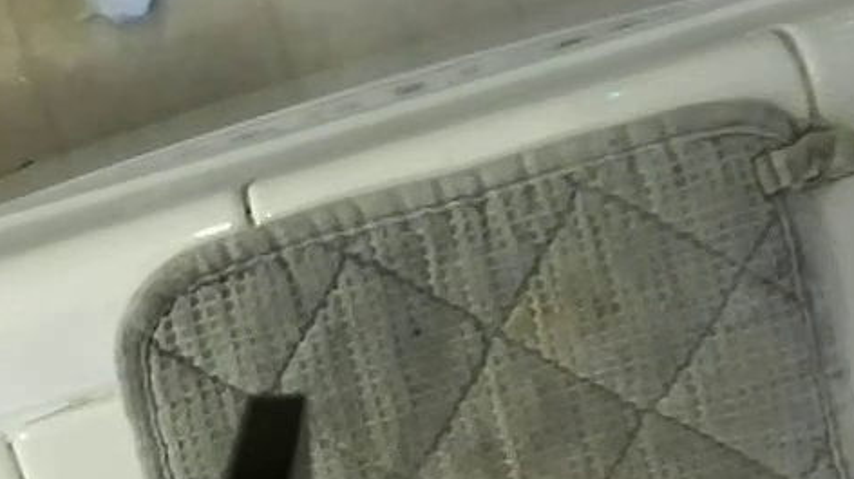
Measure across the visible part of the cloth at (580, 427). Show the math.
Physical size ≈ 20.1 cm
Endpoints: (146, 468), (851, 403)
Size in the image = √((851 - 146)² + (468 - 403)²) = 708 px
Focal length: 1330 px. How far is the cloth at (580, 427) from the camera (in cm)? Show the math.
Depth = focal length × physical size / size in the image = 1330 × 20.1 / 708 = 37.8 cm
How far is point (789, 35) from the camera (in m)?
0.367
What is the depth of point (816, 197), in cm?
37.2
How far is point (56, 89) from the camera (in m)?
1.246
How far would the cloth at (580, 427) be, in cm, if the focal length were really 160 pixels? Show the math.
Depth = focal length × physical size / size in the image = 160 × 20.1 / 708 = 4.5 cm
